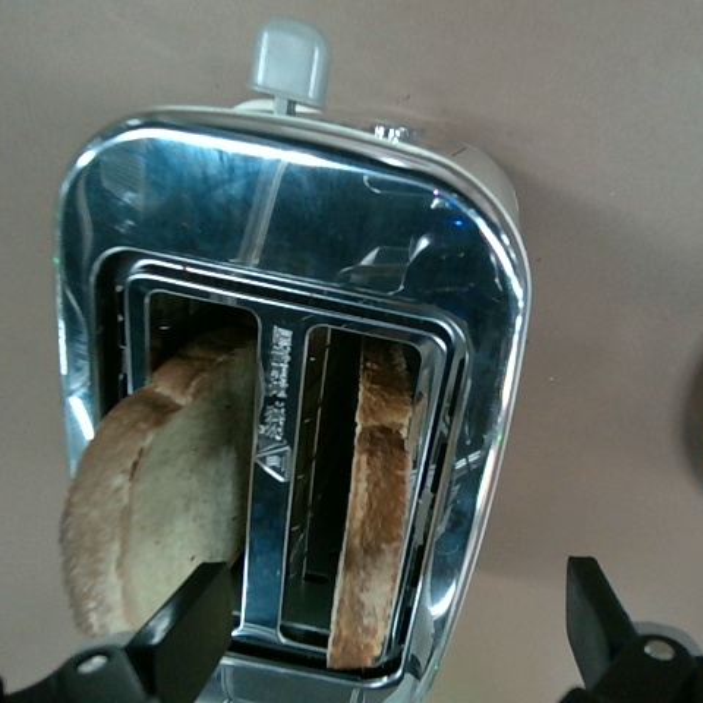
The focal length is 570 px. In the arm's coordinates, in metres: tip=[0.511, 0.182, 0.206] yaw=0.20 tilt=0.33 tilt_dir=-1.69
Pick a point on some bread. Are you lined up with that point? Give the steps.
Bread: at (380, 491)
Where the gripper would land: (404, 564)
Gap right in the image ≈ -0.005 m
Gap up in the image ≈ 0.024 m
Image right, in the arm's axes = (cos(yaw), sin(yaw)) = (cos(0.20), sin(0.20)) = (0.980, 0.199)
Image up, in the arm's axes = (-sin(yaw), cos(yaw)) = (-0.199, 0.980)
Move = gap right × image right + gap up × image up = -0.005 × (0.980, 0.199) + 0.024 × (-0.199, 0.980) = (-0.010, 0.023) m
New position = tip + move = (0.511, 0.182) + (-0.010, 0.023) = (0.501, 0.205) m
Distance to move = √((-0.010)² + 0.023²) = 0.025 m
Lined up (within 0.02 m)? 0.025 ≥ 0.02, so no
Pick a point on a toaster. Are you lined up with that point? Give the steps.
Toaster: at (308, 226)
Where the gripper would land: (404, 564)
Gap right in the image ≈ -0.028 m
Gap up in the image ≈ 0.093 m
Image right, in the arm's axes = (cos(yaw), sin(yaw)) = (cos(0.20), sin(0.20)) = (0.980, 0.199)
Image up, in the arm's axes = (-sin(yaw), cos(yaw)) = (-0.199, 0.980)
Move = gap right × image right + gap up × image up = -0.028 × (0.980, 0.199) + 0.093 × (-0.199, 0.980) = (-0.046, 0.086) m
New position = tip + move = (0.511, 0.182) + (-0.046, 0.086) = (0.465, 0.268) m
Distance to move = √((-0.046)² + 0.086²) = 0.098 m
Lined up (within 0.02 m)? 0.098 ≥ 0.02, so no
